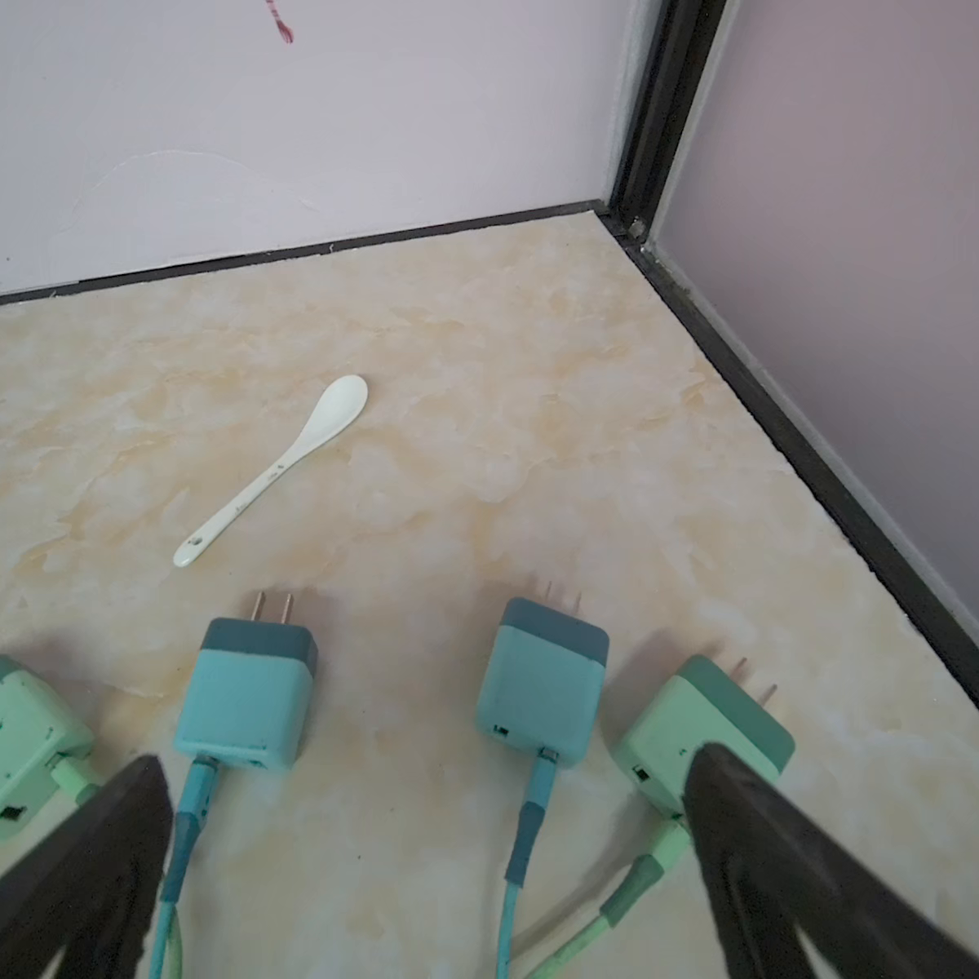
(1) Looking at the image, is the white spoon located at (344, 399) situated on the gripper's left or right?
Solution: Confirmed: left.
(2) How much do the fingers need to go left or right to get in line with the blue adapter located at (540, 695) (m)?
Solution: 0.042 metres right to line up with the blue adapter located at (540, 695).
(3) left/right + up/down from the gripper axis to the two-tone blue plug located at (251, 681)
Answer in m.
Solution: The sideways and vertical offset from the gripper's axis to the two-tone blue plug located at (251, 681) is 0.062 metres left and 0.069 metres down.
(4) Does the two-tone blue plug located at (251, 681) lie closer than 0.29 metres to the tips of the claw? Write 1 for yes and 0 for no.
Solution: 1
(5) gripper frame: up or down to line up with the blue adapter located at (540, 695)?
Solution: To aim directly at the blue adapter located at (540, 695), the end effector must shift, in its own frame, down.
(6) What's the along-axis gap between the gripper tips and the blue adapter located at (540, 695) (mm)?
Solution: About 79 millimetres.
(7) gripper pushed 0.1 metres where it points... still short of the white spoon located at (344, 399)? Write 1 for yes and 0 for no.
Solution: 1
